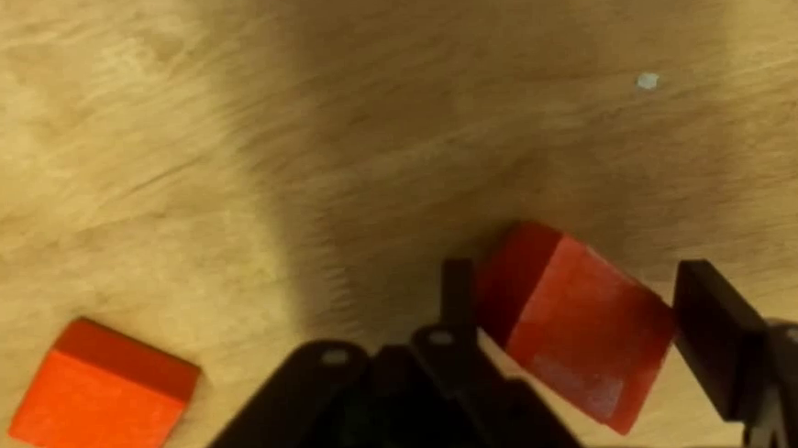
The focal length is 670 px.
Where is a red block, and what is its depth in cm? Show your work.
Location: (591, 326)
Opposite edges: (483, 258), (655, 377)
Span in pixels = sqrt((655 - 483)**2 + (377 - 258)**2) = 209 px
Actual span ~ 5.1 cm
Distance from the camera = focal length * actual span / span in pixels = 670 * 5.1 / 209 = 16.3 cm
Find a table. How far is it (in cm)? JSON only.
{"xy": [60, 143], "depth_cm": 15.0}
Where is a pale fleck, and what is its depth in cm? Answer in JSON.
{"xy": [647, 81], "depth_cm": 16.3}
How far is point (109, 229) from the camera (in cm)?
15.9
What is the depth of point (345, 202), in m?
0.165
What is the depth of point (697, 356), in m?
0.155
